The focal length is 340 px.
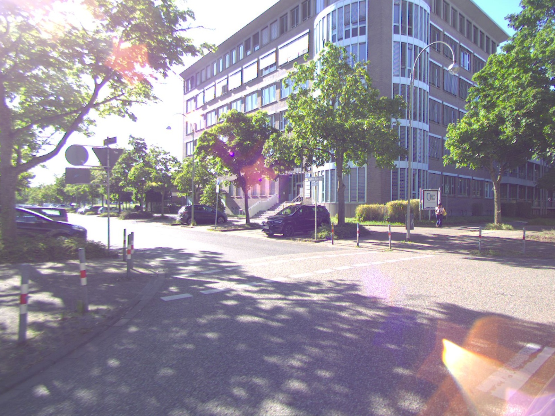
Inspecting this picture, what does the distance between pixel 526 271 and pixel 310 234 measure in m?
10.2

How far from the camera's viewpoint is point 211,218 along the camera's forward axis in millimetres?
28789

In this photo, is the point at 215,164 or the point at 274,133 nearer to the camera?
the point at 274,133

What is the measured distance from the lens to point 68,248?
9950 mm

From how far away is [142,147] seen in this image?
41.0 m

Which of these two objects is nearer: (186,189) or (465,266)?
(465,266)

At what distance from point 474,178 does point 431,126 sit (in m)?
10.8

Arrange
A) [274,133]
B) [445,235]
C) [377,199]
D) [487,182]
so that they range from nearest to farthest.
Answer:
[445,235], [274,133], [377,199], [487,182]

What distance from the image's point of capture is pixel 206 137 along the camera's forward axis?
2291 centimetres

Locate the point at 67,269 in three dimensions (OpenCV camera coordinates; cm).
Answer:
(-477, 134, 800)

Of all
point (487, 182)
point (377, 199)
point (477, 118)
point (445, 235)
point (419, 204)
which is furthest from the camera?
point (487, 182)

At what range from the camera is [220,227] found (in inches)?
930

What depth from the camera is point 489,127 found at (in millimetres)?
19957

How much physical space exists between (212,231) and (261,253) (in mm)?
11422

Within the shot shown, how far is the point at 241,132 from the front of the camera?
22.4 meters

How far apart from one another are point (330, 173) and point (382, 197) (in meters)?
5.45

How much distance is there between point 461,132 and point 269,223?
12.2 m

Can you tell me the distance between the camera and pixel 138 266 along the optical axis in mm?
8600

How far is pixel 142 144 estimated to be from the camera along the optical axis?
42.6 metres

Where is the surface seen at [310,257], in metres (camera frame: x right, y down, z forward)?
(0.97, 1.38, 9.95)

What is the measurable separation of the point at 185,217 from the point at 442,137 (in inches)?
1034

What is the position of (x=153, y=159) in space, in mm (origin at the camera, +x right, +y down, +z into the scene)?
(-13052, -4915, 36726)
